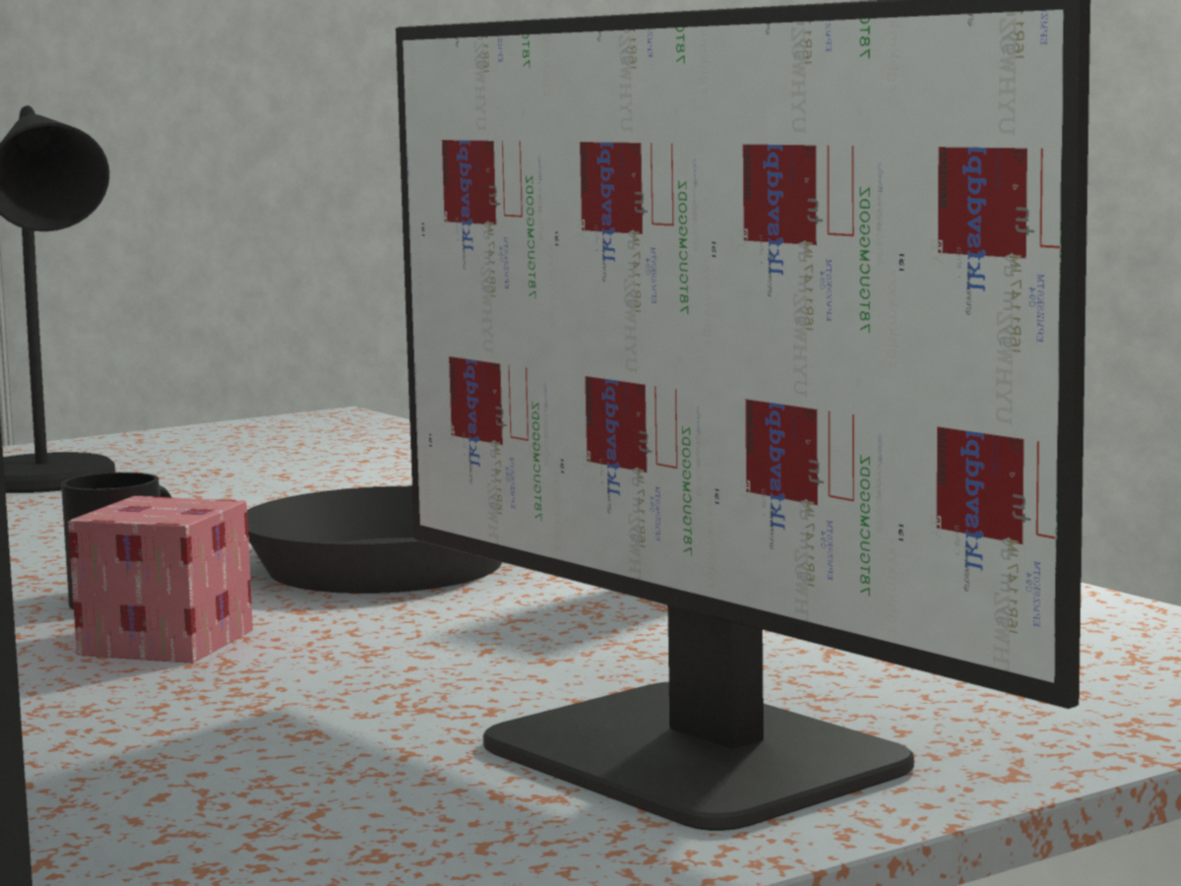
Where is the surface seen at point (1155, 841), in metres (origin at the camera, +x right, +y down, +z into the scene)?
(0.958, 0.675, 3.666)

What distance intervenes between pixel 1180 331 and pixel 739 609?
317.6cm

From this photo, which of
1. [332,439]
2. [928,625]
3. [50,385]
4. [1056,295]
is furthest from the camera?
[50,385]

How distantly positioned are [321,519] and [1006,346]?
3.070ft

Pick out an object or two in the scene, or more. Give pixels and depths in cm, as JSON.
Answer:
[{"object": "pan", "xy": [354, 560], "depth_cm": 167.4}]

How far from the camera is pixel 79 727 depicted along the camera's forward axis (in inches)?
53.47

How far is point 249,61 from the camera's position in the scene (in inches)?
191.58

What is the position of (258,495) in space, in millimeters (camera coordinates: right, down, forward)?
(-324, 51, 2108)

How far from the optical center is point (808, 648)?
1.505 m

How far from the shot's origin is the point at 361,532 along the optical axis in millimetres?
1878

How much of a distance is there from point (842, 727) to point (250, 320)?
3.830 meters

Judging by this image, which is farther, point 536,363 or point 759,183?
point 536,363

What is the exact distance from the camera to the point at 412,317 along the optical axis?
4.697ft

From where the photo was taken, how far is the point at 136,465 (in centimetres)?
229.3

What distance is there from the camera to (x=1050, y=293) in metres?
1.021

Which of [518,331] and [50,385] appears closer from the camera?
[518,331]

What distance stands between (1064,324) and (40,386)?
141.1cm

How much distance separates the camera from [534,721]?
131.5 cm
